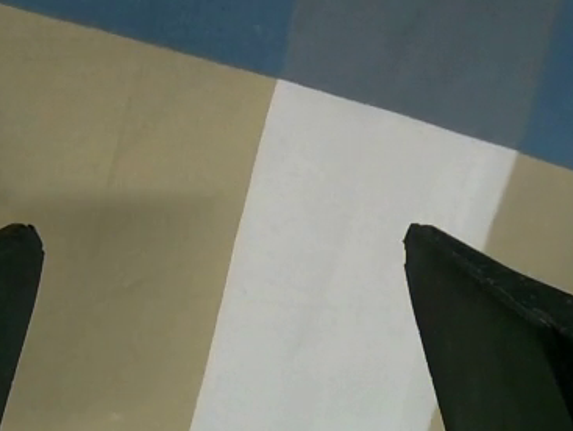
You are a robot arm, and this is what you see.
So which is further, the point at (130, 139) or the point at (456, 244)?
That's the point at (130, 139).
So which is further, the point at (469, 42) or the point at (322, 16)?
That's the point at (469, 42).
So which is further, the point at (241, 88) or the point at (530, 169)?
That's the point at (530, 169).
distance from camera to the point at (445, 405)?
Estimated at 12.9 cm.
